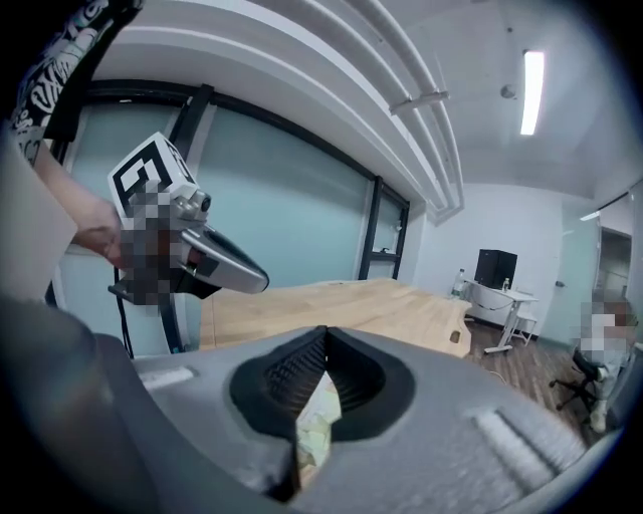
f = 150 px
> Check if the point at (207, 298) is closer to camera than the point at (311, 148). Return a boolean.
true
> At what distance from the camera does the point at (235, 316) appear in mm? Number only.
408
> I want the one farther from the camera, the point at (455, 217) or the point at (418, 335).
point at (455, 217)
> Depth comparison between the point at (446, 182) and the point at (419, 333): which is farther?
point at (446, 182)
